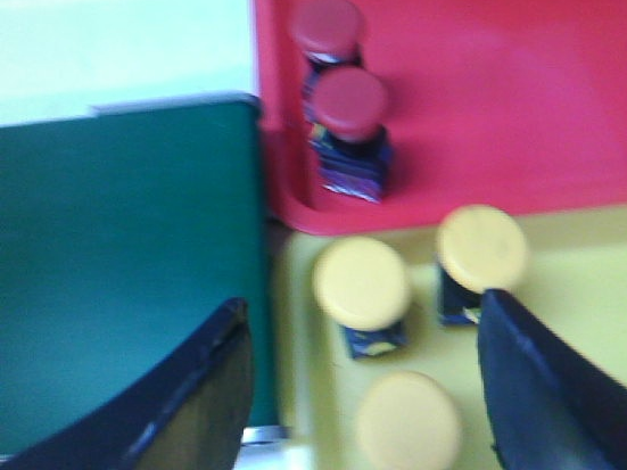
**Question:** What's the camera's distance to the red tray at (x=547, y=72)?
**Answer:** about 14.6 inches

**Question:** i need the depth for the yellow tray at (x=616, y=310)
**Answer:** about 11.8 inches

**Question:** Could you tell me the side and height adjustment to line the gripper up with the red tray at (x=547, y=72)?
**Answer:** right 4.6 inches; up 0.4 inches

